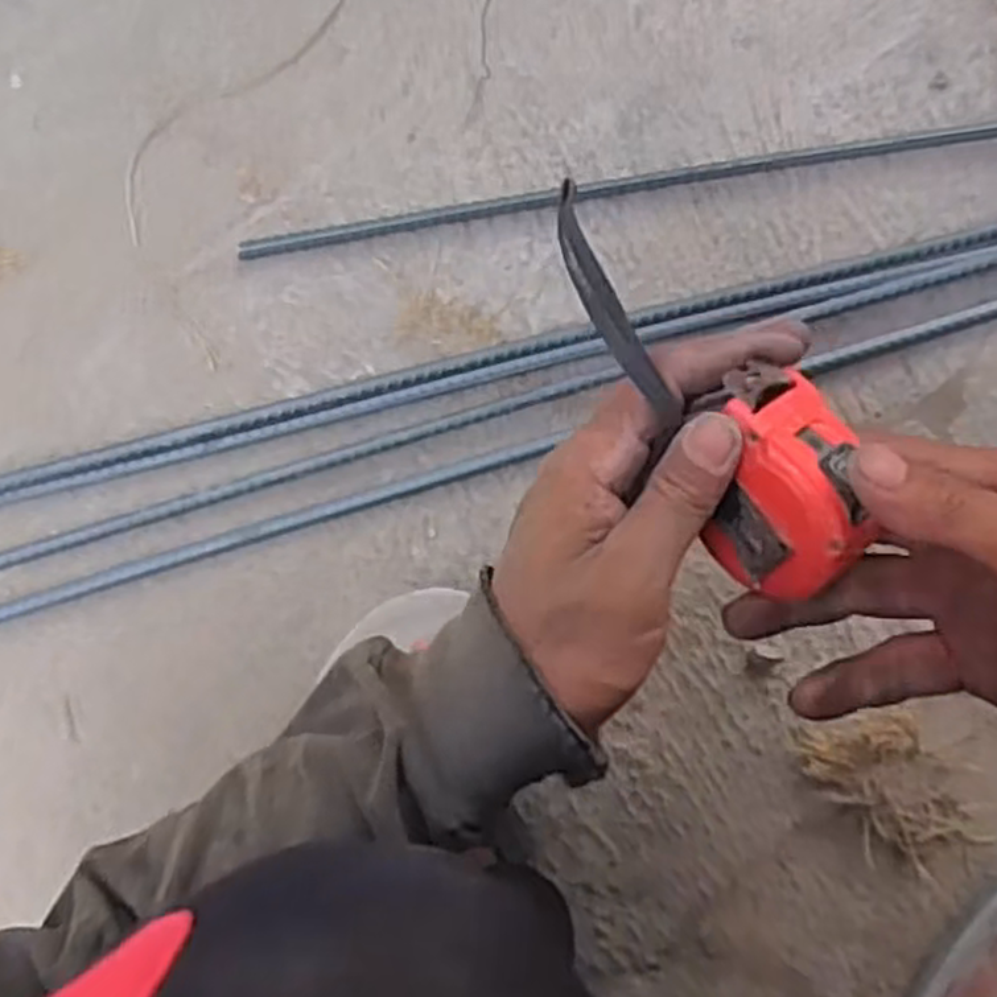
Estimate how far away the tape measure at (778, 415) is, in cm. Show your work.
Edge pixels: (561, 185), (873, 544)
True size ≈ 15.7 cm
Apparent size = √((873 - 561)² + (544 - 185)²) = 476 px
Focal length ≈ 1000 px
Depth = focal length × true size / apparent size = 1000 × 15.7 / 476 = 33.0 cm
